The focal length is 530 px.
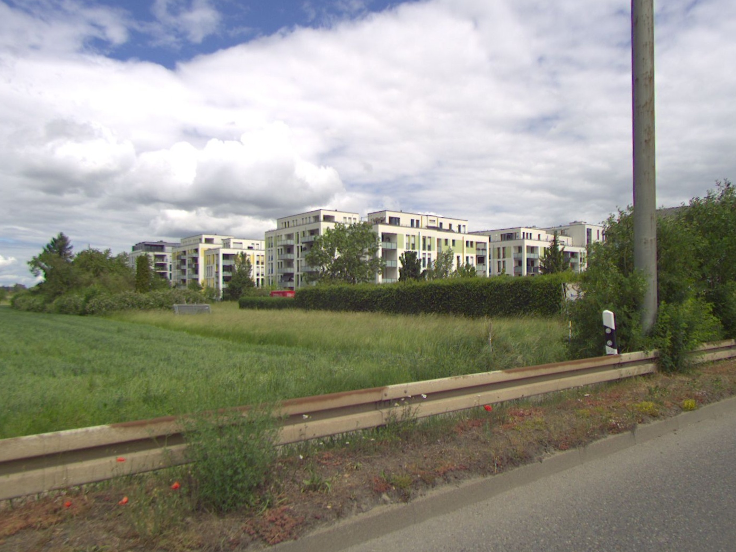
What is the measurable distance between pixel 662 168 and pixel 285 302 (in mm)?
61001

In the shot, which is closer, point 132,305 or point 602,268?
point 602,268

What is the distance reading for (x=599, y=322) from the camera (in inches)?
302

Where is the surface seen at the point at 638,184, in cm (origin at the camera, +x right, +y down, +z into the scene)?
(397, -129, 780)

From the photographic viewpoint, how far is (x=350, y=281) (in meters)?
64.1

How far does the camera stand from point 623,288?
7853 millimetres

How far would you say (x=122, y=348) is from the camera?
21742 mm

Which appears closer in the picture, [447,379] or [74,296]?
[447,379]

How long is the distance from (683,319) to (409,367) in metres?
7.54

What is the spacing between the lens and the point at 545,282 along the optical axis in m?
38.5

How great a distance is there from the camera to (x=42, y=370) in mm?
14164

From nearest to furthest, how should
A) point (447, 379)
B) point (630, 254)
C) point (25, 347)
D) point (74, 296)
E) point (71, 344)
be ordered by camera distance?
point (630, 254), point (447, 379), point (25, 347), point (71, 344), point (74, 296)

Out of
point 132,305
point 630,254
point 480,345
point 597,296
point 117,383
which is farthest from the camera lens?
point 132,305

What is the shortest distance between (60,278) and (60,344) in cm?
6275

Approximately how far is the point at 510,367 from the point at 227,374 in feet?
26.8

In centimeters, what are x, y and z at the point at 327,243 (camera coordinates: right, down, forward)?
(-491, -388, 6475)

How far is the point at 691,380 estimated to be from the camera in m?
6.77

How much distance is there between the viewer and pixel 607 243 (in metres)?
8.92

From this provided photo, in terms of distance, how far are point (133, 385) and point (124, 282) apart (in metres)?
73.7

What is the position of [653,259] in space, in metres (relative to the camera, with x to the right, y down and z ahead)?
(4.56, -0.25, 8.50)

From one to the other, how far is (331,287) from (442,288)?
16.1m

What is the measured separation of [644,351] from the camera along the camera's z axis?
708 centimetres
